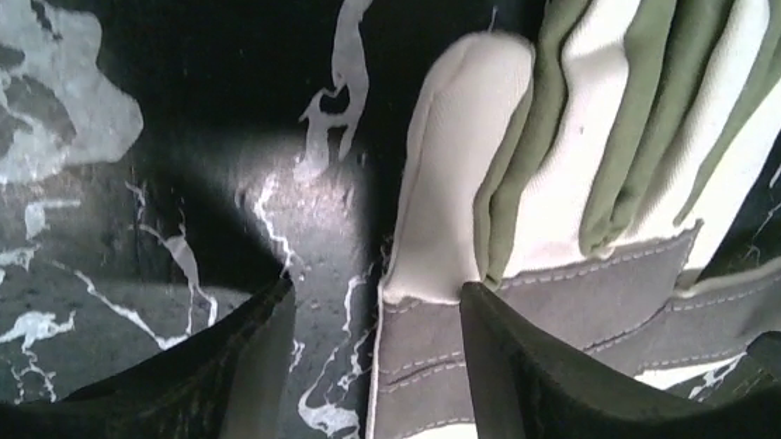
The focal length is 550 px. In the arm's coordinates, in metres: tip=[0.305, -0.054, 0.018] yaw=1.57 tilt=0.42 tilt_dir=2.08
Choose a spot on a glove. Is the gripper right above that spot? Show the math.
Glove: at (582, 170)
Where the gripper would land: (377, 292)
Error right in the picture ≈ 0.053 m
Error up in the picture ≈ 0.031 m
Picture right, in the arm's axes = (cos(yaw), sin(yaw)) = (cos(1.57), sin(1.57)) = (0.001, 1.000)
Picture up, in the arm's axes = (-sin(yaw), cos(yaw)) = (-1.000, 0.001)
Move = error right * picture right + error up * picture up = 0.053 * (0.001, 1.000) + 0.031 * (-1.000, 0.001) = (-0.031, 0.053) m
Target = tip + move = (0.305, -0.054) + (-0.031, 0.053) = (0.274, -0.001) m
Length of the move = sqrt((-0.031)^2 + 0.053^2) = 0.061 m
Lined up (within 0.02 m)? 0.061 >= 0.02, so no
